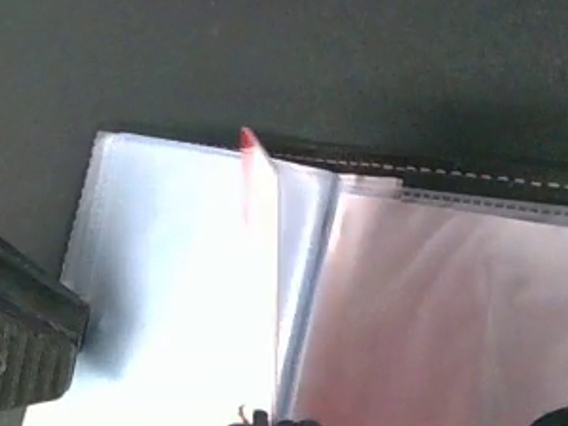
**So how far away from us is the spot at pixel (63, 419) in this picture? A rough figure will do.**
About 7 in.

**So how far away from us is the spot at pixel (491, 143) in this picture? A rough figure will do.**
About 6 in.

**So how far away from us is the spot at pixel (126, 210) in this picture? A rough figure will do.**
About 7 in.

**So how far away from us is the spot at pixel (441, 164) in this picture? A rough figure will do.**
About 6 in.

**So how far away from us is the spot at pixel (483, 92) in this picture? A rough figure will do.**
About 6 in.

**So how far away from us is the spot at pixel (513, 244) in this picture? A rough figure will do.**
About 5 in.

